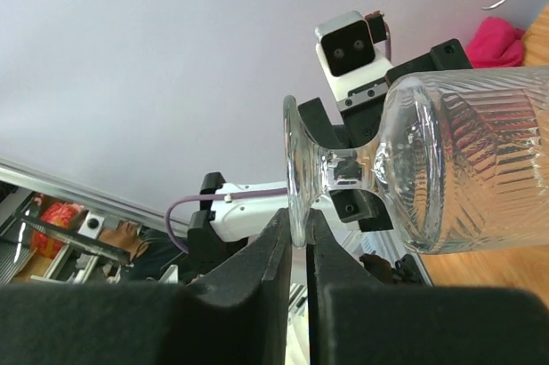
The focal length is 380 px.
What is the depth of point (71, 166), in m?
0.80
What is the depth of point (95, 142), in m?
0.78
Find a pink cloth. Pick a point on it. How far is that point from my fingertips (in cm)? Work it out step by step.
Where the fingertips would meet: at (300, 215), depth: about 14.9 cm
Pink cloth: at (496, 45), depth: about 68.5 cm
Forward = object depth - fingertip depth = 68.5 - 14.9 = 53.6 cm
Right of the fingertips: about 33.1 cm
Down from the fingertips: about -23.6 cm
Straight-line distance = sqrt(forward^2 + right^2 + down^2) = sqrt(53.6^2 + 33.1^2 + (-23.6)^2) = 67.3 cm
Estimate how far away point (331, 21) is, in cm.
31.7
